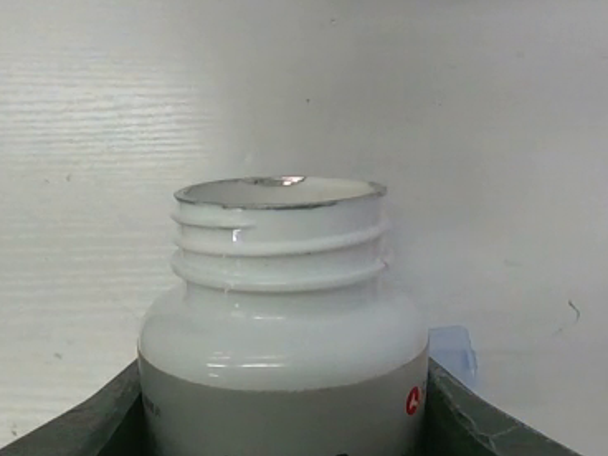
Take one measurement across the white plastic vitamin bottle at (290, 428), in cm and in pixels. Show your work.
Physical span ≈ 4.4 cm
Edges: (149, 428), (418, 428)
Span in the image = 418 - 149 = 269 px
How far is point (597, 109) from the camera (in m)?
0.306
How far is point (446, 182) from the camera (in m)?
0.302
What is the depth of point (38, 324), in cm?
29.2
